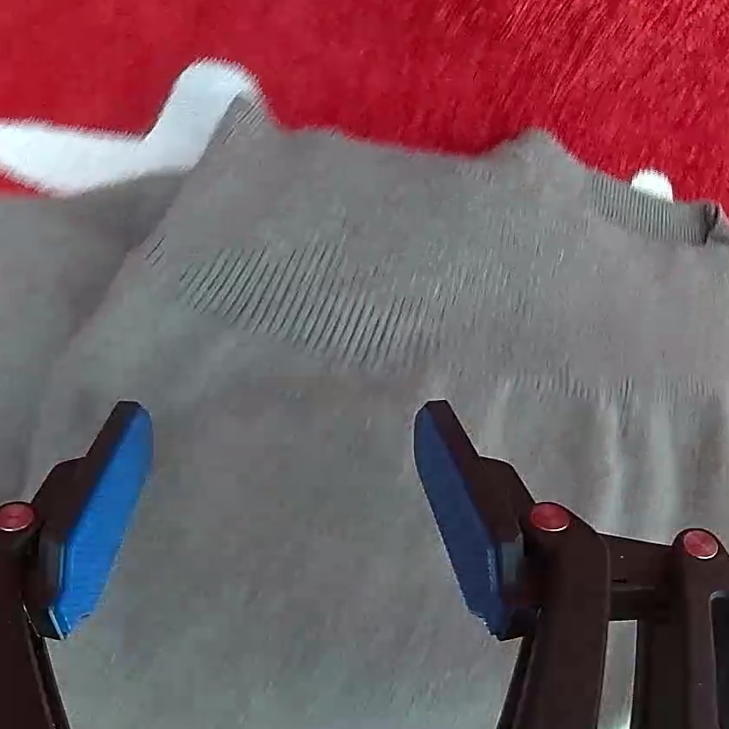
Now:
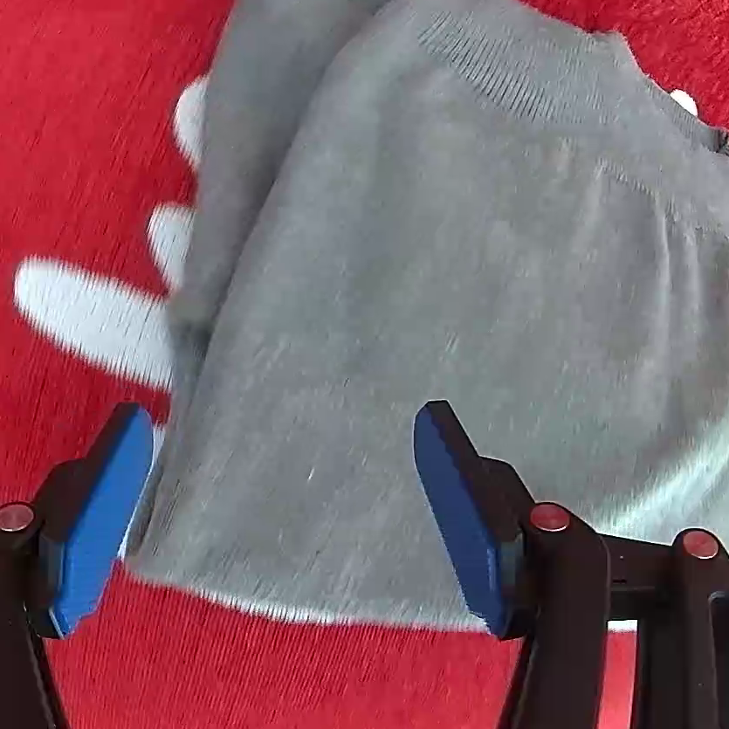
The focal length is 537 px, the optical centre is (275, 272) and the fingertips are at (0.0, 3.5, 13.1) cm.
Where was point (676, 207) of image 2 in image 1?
[635, 388]
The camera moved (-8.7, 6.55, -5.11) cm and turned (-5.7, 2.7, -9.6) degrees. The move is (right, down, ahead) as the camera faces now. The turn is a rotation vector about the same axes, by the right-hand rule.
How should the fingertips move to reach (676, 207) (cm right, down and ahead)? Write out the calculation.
In image 1: (635, 388)
Lens distortion: too large to triangulate
Estimated depth: about 18.3 cm
Right of the camera: about 17.3 cm
Down from the camera: about -2.8 cm
Offset = (right, down, depth) - fingertips = (17.3, -2.8, 18.3) - (0.0, 3.5, 13.1) = (17.3, -6.3, 5.2) cm
Between the fingers? no
